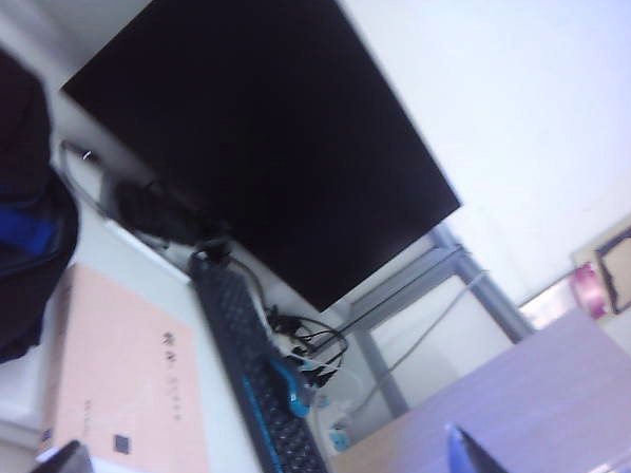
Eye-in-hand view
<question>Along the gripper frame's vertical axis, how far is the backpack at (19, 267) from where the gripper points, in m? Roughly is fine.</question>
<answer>down: 0.07</answer>
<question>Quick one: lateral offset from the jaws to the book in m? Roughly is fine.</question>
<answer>left: 0.16</answer>
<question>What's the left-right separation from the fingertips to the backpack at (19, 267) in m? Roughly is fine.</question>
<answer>left: 0.17</answer>
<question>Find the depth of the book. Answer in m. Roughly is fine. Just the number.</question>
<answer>0.42</answer>
